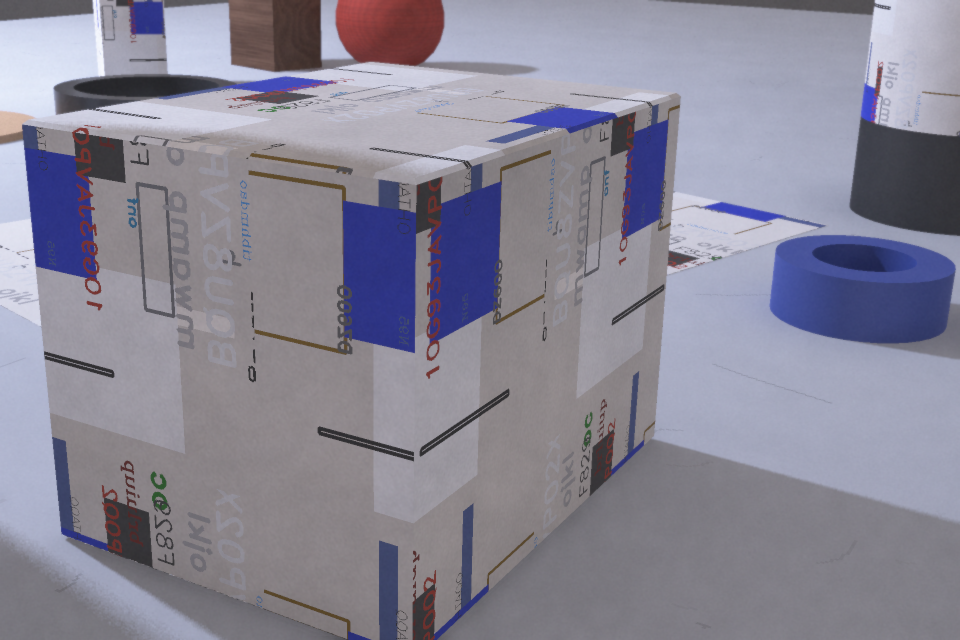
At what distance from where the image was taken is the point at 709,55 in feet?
3.505

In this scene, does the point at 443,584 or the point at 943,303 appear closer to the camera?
the point at 443,584

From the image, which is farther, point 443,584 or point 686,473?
point 686,473

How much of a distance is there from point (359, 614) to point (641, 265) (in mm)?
102

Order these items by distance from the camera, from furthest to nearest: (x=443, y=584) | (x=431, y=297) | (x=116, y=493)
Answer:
1. (x=116, y=493)
2. (x=443, y=584)
3. (x=431, y=297)

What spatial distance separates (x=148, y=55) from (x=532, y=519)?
1.901ft

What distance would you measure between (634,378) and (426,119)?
8.3 centimetres

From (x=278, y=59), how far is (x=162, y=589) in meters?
0.716

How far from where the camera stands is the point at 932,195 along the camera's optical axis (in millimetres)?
489

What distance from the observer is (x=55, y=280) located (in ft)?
0.732

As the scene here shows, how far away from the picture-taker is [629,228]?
256 mm

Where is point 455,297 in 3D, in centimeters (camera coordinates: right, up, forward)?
(-0.4, 0.4, 19.5)

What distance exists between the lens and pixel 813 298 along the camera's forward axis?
0.370 m

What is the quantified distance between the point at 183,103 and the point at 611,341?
0.328 feet

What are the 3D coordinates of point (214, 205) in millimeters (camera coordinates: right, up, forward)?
(-43, 19, 199)

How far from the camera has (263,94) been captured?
0.251 metres

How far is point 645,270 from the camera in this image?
0.269 meters

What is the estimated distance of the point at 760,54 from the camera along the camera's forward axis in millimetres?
1086

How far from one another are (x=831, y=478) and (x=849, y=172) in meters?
0.360

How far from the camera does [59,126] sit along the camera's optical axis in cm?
21.2

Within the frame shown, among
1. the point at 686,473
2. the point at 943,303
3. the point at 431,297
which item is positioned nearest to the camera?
the point at 431,297

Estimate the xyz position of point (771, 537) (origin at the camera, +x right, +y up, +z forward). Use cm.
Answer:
(6.0, -4.5, 25.1)
